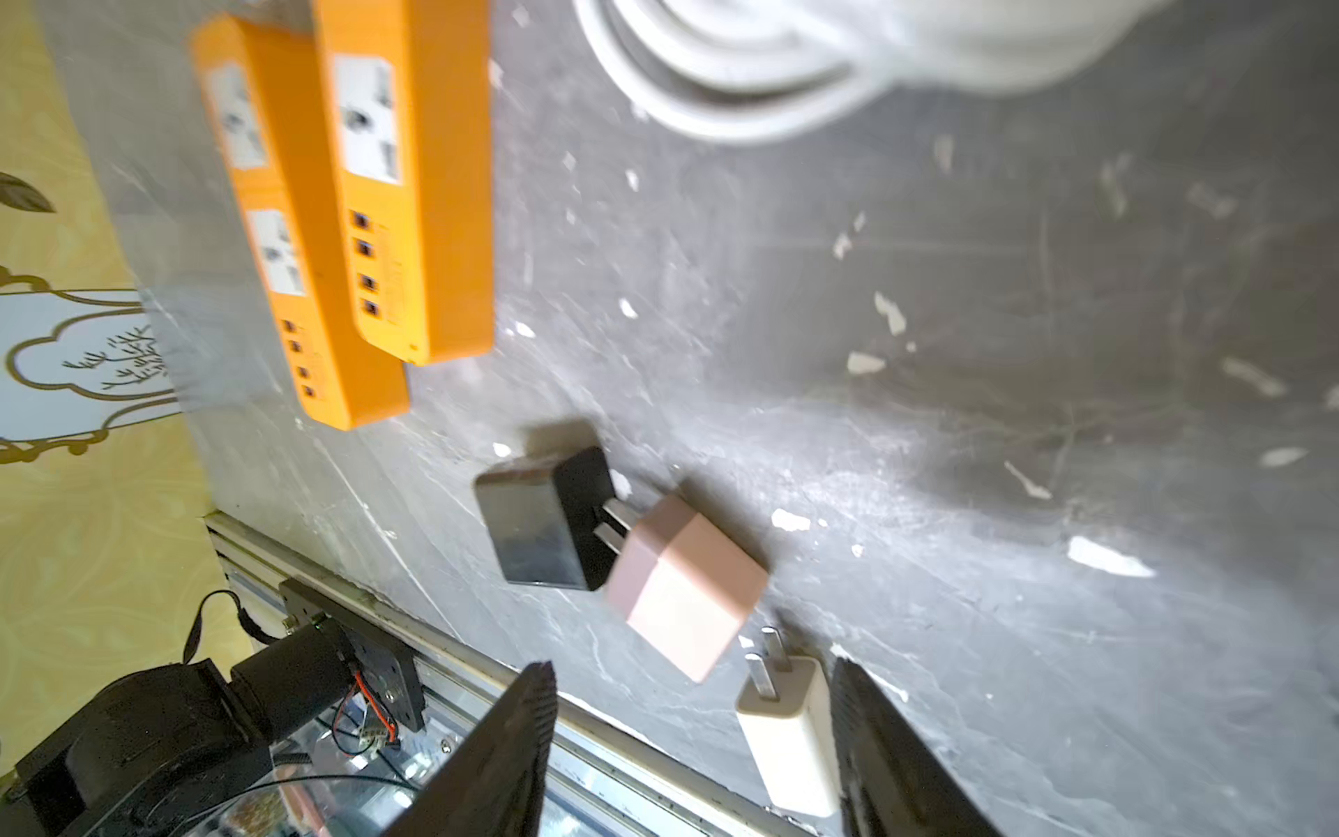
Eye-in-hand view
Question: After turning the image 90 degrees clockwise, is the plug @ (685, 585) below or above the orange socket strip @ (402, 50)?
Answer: below

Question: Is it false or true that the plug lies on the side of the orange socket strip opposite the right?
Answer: false

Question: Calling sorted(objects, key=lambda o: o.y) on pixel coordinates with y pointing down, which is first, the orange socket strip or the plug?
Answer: the orange socket strip

